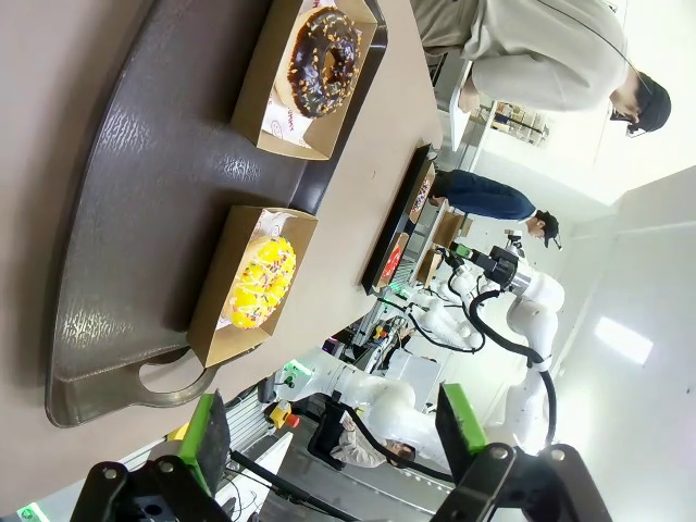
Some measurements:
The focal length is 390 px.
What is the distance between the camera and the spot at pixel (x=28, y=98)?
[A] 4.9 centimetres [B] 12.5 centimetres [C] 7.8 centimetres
[B] 12.5 centimetres
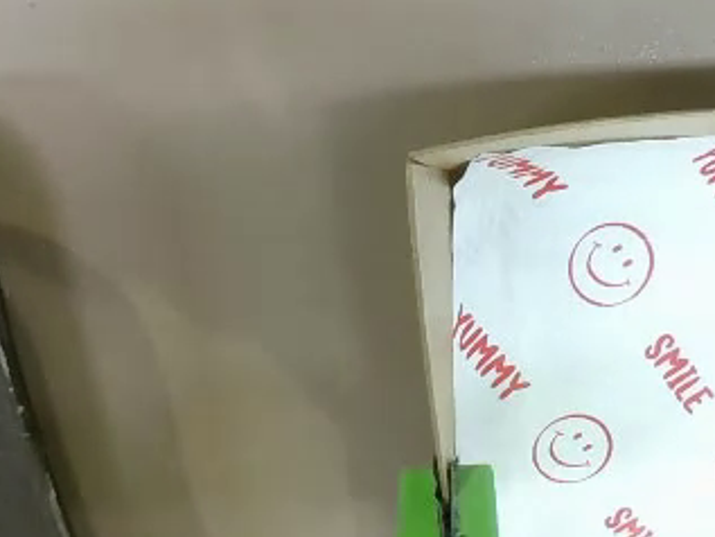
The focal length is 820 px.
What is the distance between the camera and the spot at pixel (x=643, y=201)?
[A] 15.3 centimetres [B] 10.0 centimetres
[A] 15.3 centimetres
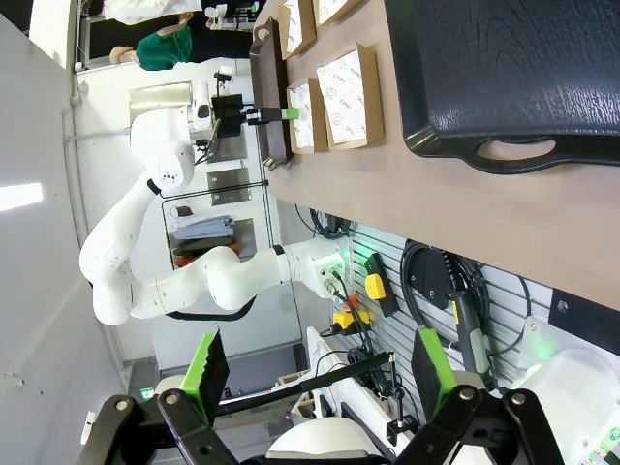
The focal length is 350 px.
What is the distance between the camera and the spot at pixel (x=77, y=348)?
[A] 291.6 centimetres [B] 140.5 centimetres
[A] 291.6 centimetres
